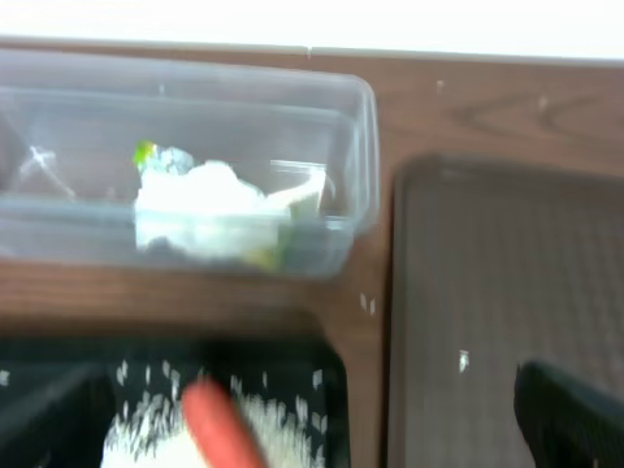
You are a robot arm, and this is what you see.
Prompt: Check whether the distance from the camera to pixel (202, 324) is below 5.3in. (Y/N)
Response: N

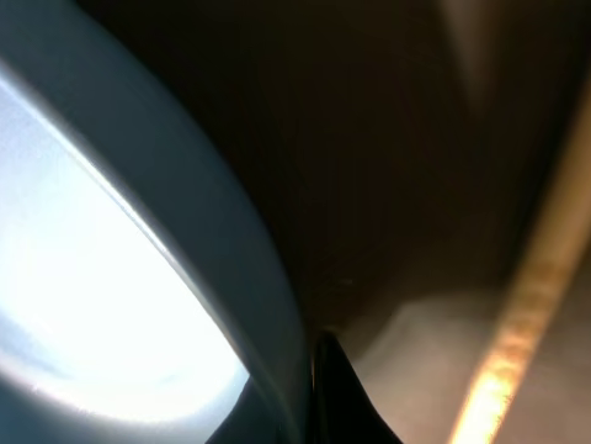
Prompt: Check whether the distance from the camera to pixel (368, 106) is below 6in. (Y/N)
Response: Y

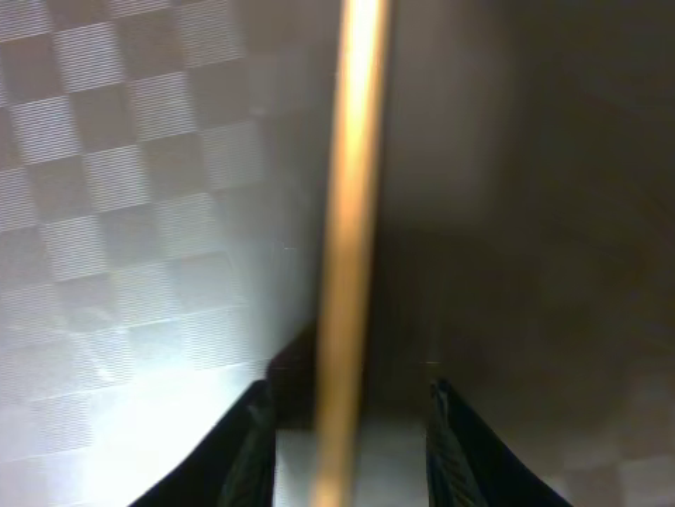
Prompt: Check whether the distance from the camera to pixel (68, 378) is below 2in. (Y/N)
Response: N

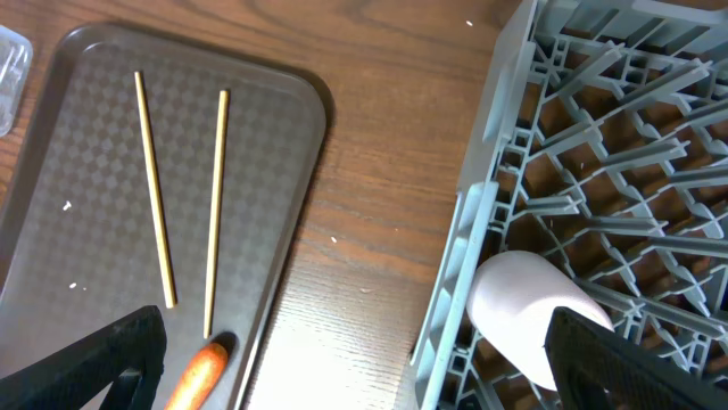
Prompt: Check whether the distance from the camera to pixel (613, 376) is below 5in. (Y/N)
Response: Y

